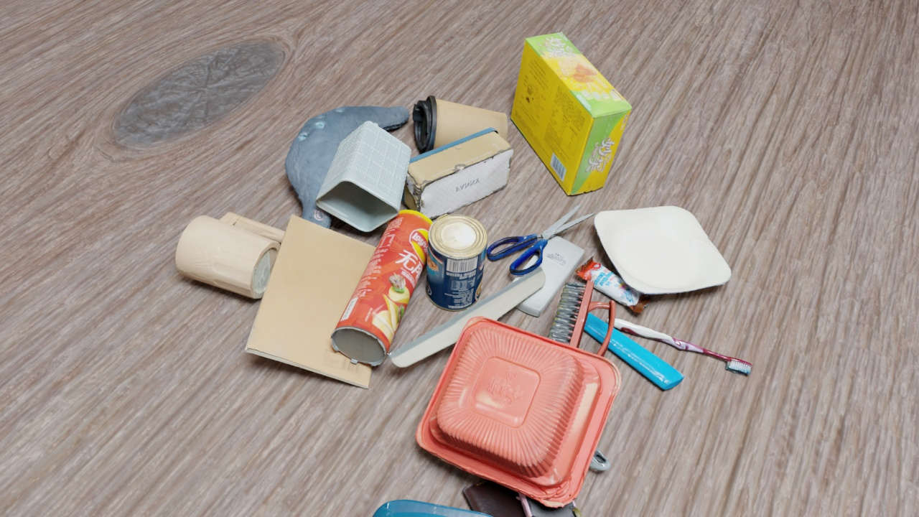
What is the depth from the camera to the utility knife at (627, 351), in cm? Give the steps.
Edges: (586, 317), (679, 383)
True span across the view: about 14.4 cm
Apparent span = sqrt((679 - 586)^2 + (383 - 317)^2) = 114 px
Focal length: about 660 px
Distance = focal length * true span / apparent span = 660 * 14.4 / 114 = 83.4 cm
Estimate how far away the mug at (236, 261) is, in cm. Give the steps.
Edges: (180, 235), (273, 267)
True span across the view: about 12.8 cm
Apparent span = sqrt((273 - 180)^2 + (267 - 235)^2) = 98 px
Distance = focal length * true span / apparent span = 660 * 12.8 / 98 = 86.2 cm
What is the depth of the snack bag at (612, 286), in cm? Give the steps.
Edges: (582, 264), (643, 308)
True span across the view: about 10.2 cm
Apparent span = sqrt((643 - 582)^2 + (308 - 264)^2) = 75 px
Distance = focal length * true span / apparent span = 660 * 10.2 / 75 = 89.8 cm
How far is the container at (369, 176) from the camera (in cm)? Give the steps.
Edges: (388, 132), (349, 224)
True span across the view: about 13.6 cm
Apparent span = sqrt((388 - 349)^2 + (224 - 132)^2) = 100 px
Distance = focal length * true span / apparent span = 660 * 13.6 / 100 = 89.8 cm
